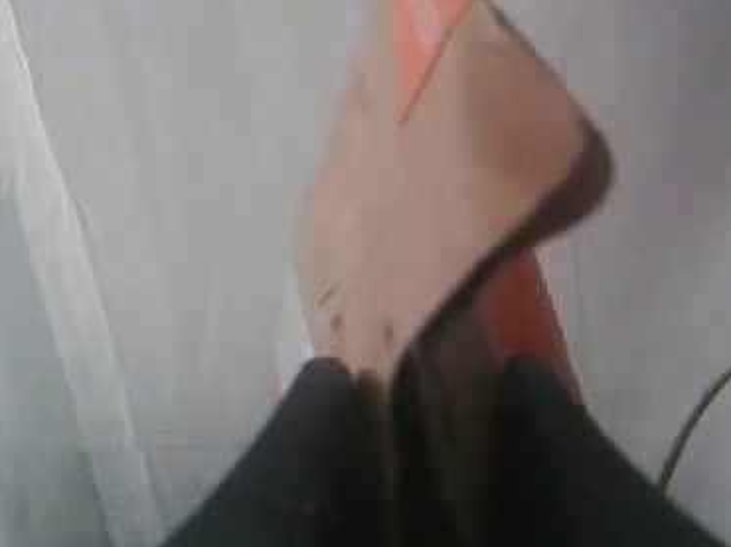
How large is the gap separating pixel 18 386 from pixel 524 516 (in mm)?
799

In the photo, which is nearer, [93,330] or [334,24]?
[334,24]

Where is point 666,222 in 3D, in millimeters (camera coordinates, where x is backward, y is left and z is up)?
(-526, -164, 28)

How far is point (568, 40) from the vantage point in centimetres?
51.1

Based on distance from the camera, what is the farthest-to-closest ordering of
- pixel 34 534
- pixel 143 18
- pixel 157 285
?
pixel 34 534 > pixel 157 285 > pixel 143 18

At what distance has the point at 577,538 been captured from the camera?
0.266 feet

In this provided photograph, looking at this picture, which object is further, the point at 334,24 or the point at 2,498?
the point at 2,498

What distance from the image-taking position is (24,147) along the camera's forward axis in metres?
0.73

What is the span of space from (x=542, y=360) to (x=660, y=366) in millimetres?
471

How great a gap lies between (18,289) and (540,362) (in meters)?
0.74

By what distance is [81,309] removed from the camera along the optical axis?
2.522ft

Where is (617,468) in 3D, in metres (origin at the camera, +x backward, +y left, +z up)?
(-0.090, -0.023, -0.018)

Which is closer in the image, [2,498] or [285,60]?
[285,60]

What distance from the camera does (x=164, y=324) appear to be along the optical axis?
0.73 metres

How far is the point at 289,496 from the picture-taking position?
0.09 meters

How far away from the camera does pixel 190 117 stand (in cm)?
64.8

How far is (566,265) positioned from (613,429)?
107 mm

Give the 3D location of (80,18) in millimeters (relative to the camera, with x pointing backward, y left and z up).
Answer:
(-657, 194, 173)

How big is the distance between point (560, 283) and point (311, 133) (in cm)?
18.0

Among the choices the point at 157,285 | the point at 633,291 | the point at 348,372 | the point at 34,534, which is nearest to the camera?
the point at 348,372

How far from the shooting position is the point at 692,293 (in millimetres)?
534

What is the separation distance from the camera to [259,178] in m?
0.64

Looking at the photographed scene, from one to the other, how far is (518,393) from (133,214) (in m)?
0.63
